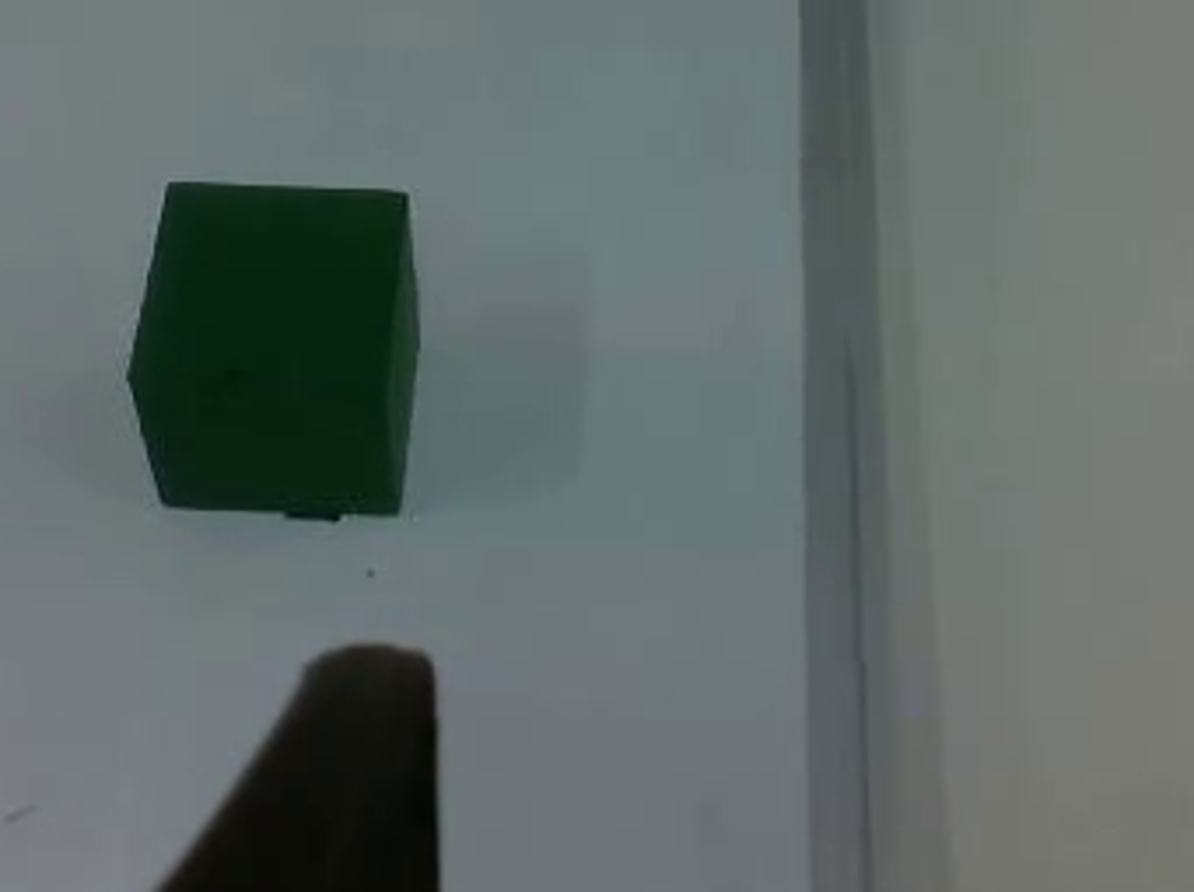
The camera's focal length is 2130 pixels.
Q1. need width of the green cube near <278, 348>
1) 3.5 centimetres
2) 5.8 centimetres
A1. 2)

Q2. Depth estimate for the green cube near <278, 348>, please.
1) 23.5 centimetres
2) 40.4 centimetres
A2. 2)

